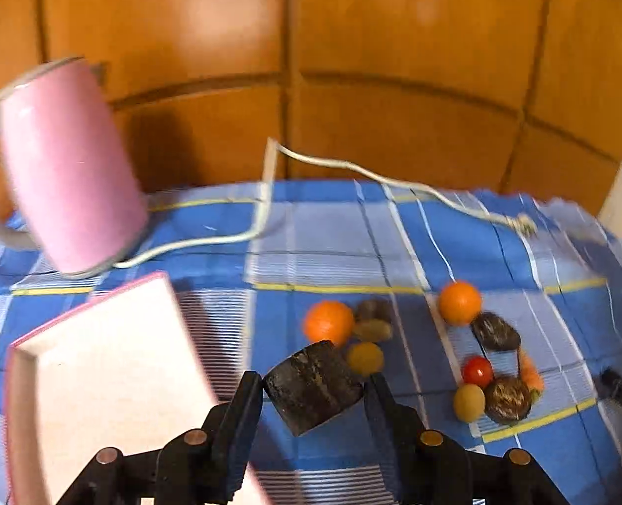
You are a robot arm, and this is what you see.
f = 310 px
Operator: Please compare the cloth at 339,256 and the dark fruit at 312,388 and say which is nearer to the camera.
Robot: dark fruit
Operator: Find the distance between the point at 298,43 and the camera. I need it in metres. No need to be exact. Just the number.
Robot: 0.33
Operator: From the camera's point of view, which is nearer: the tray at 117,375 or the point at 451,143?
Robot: tray at 117,375
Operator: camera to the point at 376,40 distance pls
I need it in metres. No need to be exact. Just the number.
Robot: 0.33
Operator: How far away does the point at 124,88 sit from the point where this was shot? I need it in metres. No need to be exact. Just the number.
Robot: 0.33
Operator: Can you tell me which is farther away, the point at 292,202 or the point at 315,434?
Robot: point at 292,202
